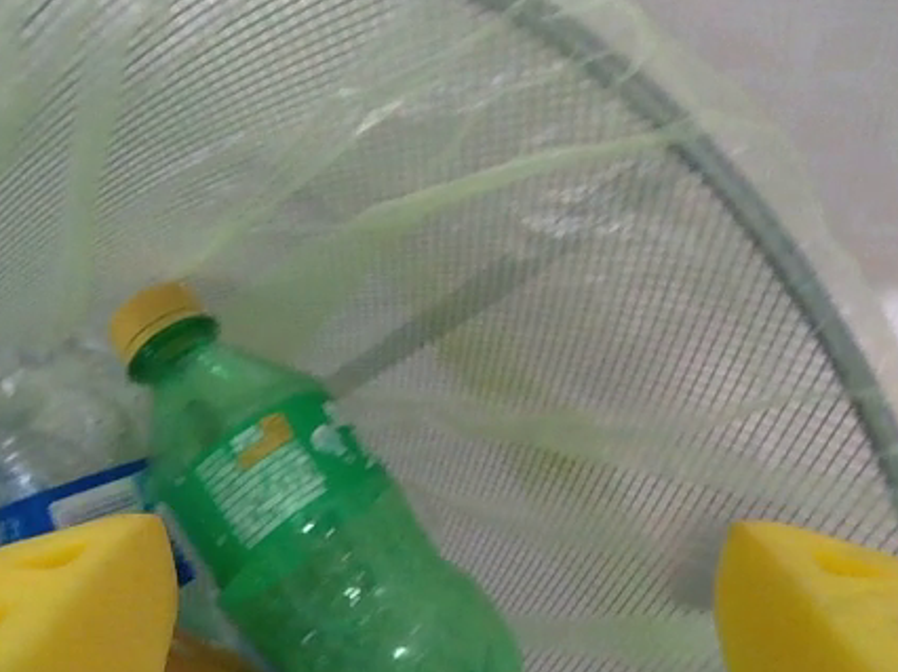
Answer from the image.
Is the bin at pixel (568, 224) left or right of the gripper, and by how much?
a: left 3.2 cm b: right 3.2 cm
b
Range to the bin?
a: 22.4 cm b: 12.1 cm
a
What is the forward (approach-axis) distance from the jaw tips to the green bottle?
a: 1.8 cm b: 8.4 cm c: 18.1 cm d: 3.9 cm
b
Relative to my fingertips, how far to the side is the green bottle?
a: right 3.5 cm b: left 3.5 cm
b
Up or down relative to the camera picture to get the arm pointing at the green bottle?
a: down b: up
a
